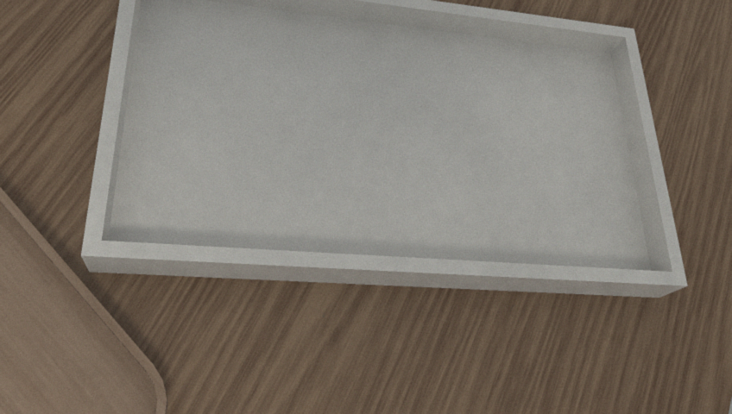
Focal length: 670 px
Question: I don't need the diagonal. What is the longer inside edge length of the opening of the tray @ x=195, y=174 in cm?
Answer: around 33.4 centimetres

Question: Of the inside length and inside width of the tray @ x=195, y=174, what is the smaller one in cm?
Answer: around 17.6 centimetres

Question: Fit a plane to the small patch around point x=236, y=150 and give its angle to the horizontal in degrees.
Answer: around 0°

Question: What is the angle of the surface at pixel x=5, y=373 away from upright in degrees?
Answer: around 90°

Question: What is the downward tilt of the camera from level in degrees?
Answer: around 64°

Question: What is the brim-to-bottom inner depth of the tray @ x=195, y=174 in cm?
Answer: around 2.0 centimetres

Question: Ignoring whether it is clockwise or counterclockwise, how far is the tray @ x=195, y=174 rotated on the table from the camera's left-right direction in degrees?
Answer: around 1°

